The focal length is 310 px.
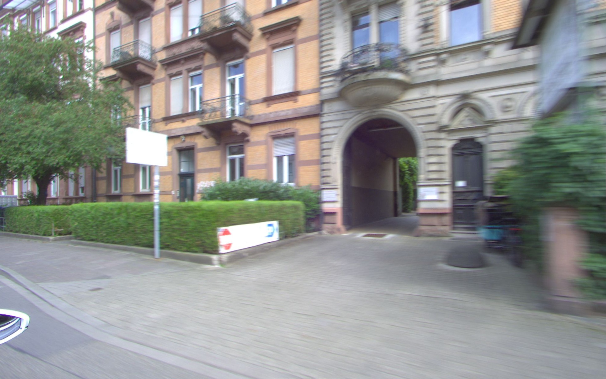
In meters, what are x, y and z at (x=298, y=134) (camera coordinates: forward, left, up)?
(12.43, 0.21, 2.33)

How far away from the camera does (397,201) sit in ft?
74.6

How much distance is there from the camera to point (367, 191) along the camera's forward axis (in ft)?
53.9

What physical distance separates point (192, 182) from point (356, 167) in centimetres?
813

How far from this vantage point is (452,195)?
10.1 m

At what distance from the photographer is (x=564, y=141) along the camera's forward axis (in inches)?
142

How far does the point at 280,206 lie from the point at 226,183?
12.3 ft

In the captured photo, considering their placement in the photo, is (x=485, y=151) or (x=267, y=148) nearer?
(x=485, y=151)

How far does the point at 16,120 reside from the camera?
11574 mm

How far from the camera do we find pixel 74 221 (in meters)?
9.93

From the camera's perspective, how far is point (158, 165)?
25.3 feet

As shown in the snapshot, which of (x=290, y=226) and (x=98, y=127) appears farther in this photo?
(x=98, y=127)

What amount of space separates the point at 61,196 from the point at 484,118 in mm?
24052

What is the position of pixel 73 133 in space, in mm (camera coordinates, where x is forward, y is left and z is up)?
(11901, 8841, 2269)

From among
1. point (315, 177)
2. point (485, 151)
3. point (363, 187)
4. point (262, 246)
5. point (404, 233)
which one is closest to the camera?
point (262, 246)

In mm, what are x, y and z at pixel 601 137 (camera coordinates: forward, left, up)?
(3557, -3416, 637)

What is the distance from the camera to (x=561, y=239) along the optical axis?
3751 mm

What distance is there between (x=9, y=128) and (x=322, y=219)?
12097 mm

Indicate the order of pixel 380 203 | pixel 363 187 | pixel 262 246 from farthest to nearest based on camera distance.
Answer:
pixel 380 203 → pixel 363 187 → pixel 262 246

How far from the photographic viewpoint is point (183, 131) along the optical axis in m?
15.4

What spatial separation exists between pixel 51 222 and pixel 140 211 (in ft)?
18.6

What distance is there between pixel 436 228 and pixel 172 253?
7.77 meters

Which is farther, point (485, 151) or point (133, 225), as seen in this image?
point (485, 151)
